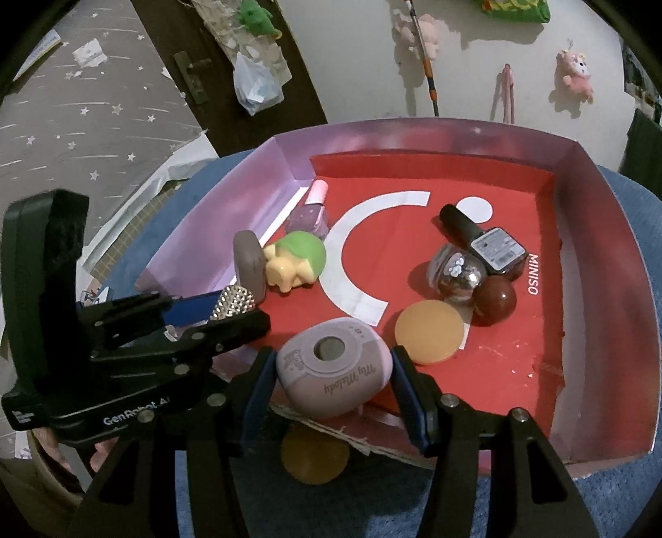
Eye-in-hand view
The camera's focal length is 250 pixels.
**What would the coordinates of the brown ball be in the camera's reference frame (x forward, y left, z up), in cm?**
(11.7, -8.8, -0.7)

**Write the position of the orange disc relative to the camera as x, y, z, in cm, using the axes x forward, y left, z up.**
(12.4, -5.0, -2.6)

